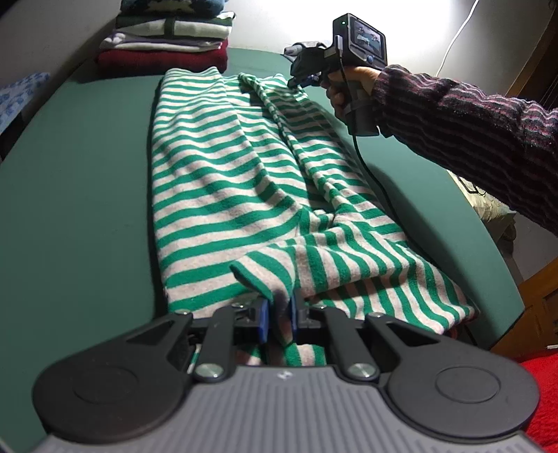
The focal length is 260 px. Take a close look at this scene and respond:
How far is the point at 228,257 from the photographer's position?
0.191m

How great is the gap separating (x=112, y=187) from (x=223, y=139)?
12.9 cm

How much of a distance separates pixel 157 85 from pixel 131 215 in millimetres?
280

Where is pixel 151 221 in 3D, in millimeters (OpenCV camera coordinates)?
(-121, -10, 208)

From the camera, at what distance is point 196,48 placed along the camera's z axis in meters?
0.368

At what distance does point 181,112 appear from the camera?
28.0cm

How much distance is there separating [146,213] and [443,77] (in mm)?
1118

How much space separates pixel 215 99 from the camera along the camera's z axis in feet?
1.029

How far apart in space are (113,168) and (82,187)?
0.041 m

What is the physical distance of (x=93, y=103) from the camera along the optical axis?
0.919ft

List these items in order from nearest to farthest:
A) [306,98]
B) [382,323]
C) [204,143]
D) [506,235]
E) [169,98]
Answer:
1. [382,323]
2. [204,143]
3. [169,98]
4. [306,98]
5. [506,235]

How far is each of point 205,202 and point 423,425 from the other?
0.216 m

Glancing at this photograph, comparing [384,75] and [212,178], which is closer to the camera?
[212,178]

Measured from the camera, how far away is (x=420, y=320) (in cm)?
17.6

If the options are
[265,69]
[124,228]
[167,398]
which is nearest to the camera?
[167,398]

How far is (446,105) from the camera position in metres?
0.215

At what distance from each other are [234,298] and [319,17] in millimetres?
747

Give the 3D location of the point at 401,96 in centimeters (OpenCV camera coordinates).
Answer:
(13.2, -15.8, 25.2)

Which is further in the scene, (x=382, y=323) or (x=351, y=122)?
(x=351, y=122)

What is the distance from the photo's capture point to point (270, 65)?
518 millimetres

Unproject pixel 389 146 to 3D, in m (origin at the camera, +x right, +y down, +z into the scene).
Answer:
(0.181, -0.153, 0.422)

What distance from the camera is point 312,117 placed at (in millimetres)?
353

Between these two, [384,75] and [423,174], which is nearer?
[384,75]
